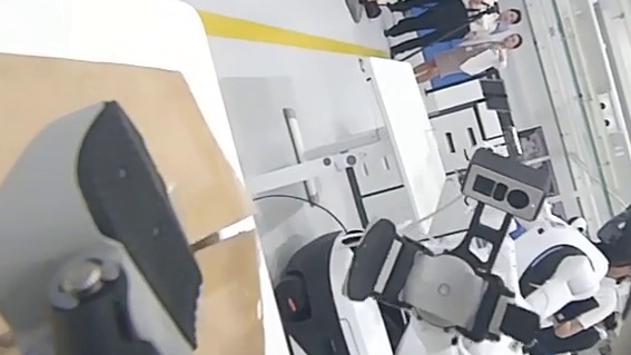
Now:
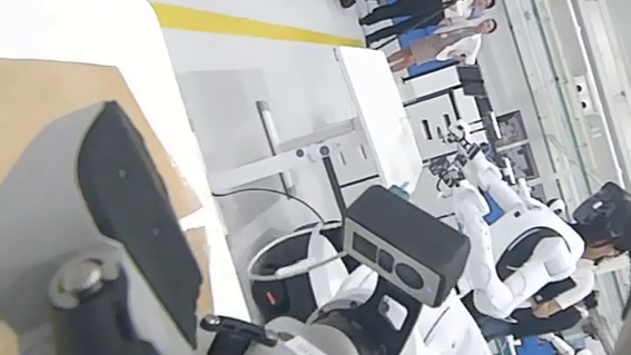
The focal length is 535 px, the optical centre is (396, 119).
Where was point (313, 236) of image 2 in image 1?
[335, 244]
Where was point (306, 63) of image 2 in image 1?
[333, 73]
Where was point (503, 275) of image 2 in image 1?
[525, 292]
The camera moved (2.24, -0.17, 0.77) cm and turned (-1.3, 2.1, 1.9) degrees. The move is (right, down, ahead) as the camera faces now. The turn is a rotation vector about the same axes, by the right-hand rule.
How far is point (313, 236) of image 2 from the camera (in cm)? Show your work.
Same point in image 1: (335, 244)
Lens distortion: small
Corrected for the turn = (335, 244) rotated by (1.3, -2.1, -1.9) degrees = (319, 234)
Parallax in x = 319 - 313 = 6 px, too small to triangulate
Estimated depth ~ 202.8 cm
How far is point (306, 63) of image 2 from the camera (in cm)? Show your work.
Same point in image 1: (333, 73)
Lens distortion: small
Corrected for the turn = (333, 73) rotated by (1.3, -2.1, -1.9) degrees = (311, 63)
Parallax in x = 311 - 306 = 5 px, too small to triangulate
Estimated depth ~ 358.6 cm
